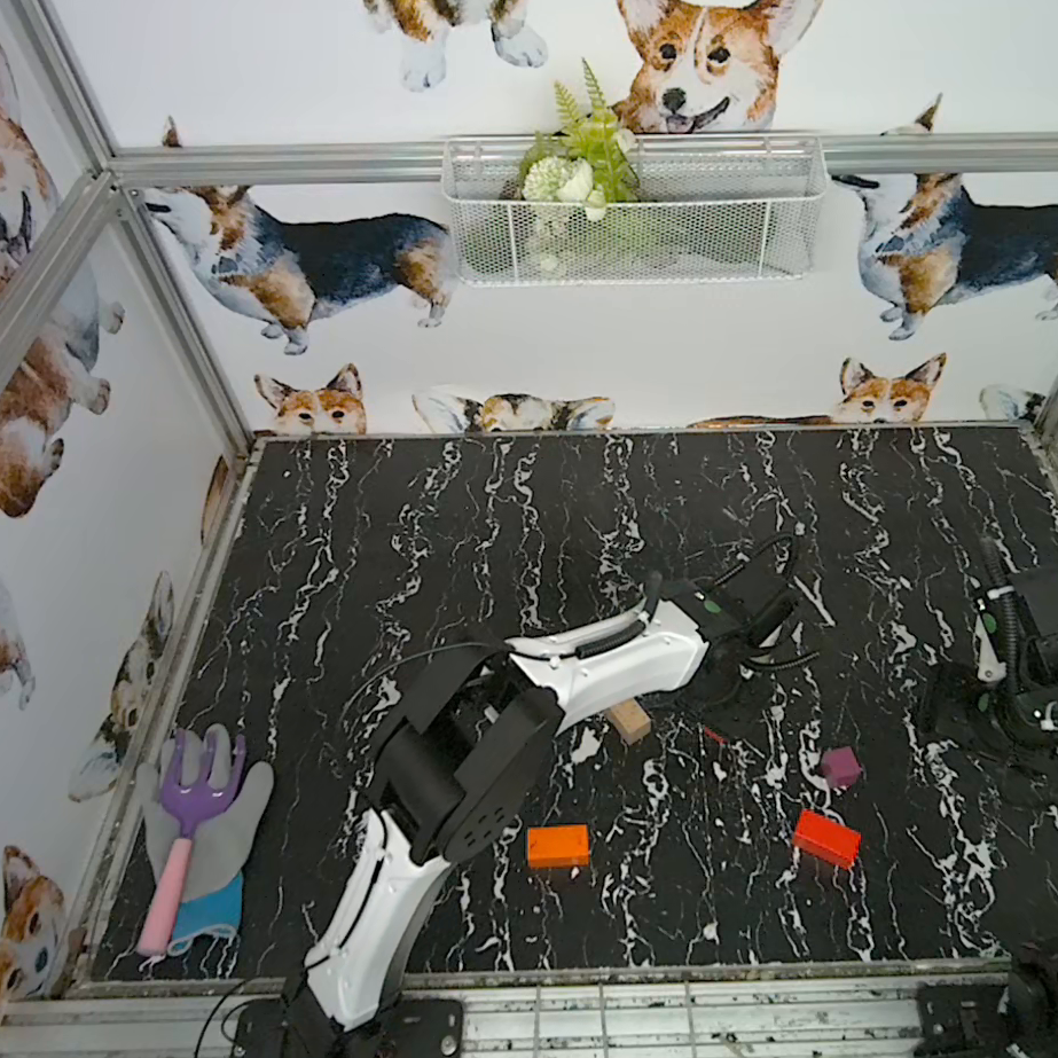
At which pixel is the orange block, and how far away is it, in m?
(550, 847), 0.851 m
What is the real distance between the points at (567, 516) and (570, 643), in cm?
55.6
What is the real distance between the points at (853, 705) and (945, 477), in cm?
39.8
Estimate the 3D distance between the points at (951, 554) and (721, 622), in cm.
54.3
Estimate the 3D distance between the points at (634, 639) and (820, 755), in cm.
40.5
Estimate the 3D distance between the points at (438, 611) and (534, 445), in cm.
30.1
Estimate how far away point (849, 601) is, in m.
1.058
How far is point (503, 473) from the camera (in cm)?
120.0
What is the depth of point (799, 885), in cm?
84.2
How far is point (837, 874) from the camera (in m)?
0.852
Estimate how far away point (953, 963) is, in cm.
81.0
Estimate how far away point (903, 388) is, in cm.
124.1
